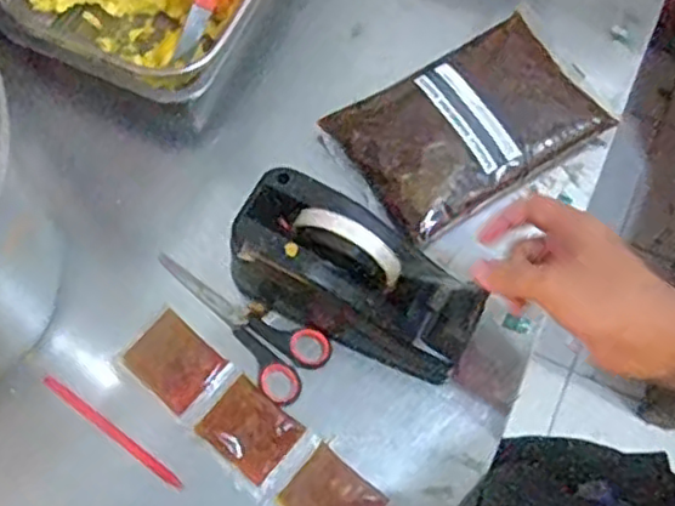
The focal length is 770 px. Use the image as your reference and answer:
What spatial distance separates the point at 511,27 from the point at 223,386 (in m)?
0.421

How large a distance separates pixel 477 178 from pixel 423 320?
155mm

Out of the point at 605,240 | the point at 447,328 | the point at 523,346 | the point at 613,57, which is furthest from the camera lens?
the point at 613,57

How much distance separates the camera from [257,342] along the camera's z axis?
620 millimetres

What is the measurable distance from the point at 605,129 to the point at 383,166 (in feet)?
0.679

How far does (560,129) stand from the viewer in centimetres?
68.4

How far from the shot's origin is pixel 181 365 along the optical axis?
1.980ft

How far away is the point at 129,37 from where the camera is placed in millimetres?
711

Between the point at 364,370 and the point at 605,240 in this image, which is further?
the point at 364,370

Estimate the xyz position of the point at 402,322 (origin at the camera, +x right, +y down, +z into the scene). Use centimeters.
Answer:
(4.8, 5.1, 56.7)

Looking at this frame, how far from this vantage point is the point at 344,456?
23.20 inches

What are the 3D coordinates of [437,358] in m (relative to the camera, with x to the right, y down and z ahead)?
(0.075, 0.080, 0.577)

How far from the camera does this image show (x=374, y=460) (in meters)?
0.588

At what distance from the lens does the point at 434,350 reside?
0.573m

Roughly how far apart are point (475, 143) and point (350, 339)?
0.200 metres

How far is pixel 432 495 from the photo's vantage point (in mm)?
575

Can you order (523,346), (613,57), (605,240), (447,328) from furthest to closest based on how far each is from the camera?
(613,57)
(523,346)
(447,328)
(605,240)

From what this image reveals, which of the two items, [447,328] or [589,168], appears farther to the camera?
[589,168]

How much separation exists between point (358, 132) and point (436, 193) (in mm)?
87

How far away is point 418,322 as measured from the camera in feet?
1.854

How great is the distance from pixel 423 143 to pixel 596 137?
6.53 inches

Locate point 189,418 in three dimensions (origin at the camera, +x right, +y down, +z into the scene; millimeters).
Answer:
(-115, 129, 593)
